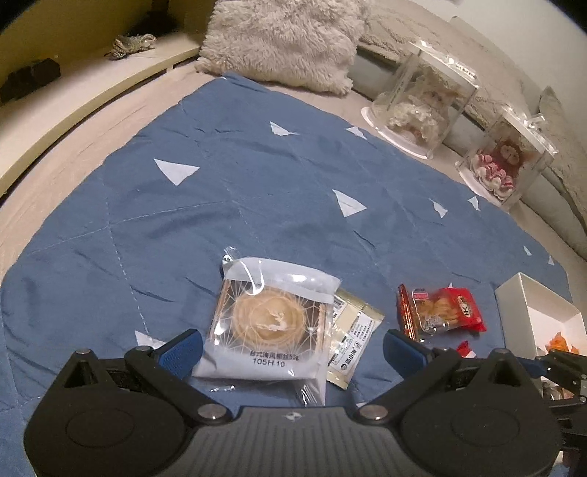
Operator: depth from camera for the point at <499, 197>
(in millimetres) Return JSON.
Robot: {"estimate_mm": 509}
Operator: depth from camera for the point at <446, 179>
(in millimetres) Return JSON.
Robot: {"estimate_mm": 444}
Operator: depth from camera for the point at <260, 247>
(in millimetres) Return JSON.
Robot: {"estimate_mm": 219}
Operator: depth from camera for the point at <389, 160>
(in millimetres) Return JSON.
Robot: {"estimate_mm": 399}
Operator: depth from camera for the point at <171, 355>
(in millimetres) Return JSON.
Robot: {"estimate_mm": 103}
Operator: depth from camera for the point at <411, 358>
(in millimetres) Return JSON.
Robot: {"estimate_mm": 107}
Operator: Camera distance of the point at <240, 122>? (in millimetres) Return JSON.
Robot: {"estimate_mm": 298}
